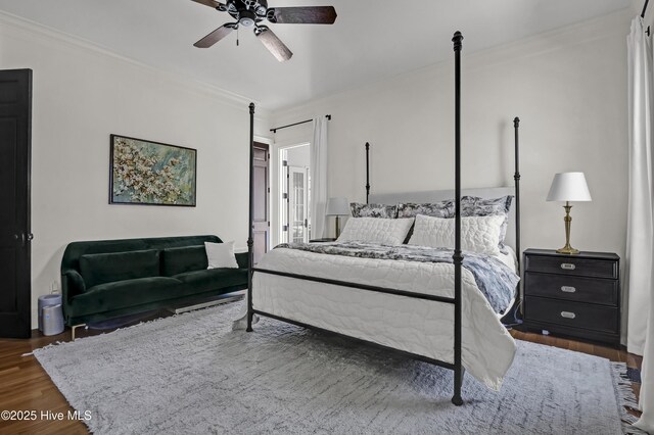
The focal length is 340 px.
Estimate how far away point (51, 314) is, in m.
3.092
